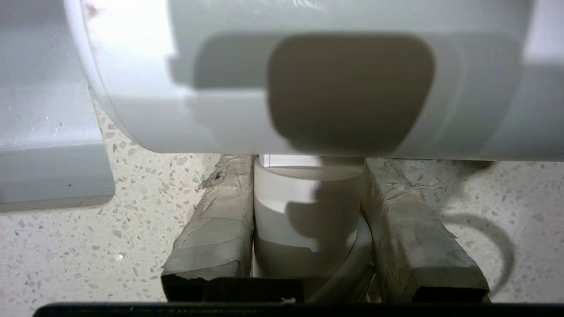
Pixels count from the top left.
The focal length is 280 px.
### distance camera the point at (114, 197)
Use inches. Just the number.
6.0

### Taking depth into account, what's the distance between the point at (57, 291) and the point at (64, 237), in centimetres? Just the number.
3.8

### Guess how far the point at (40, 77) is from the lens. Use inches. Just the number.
10.7

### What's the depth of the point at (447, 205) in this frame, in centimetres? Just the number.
15.4

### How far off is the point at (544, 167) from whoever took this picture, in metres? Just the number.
0.147

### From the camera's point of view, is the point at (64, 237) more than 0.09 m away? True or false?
true

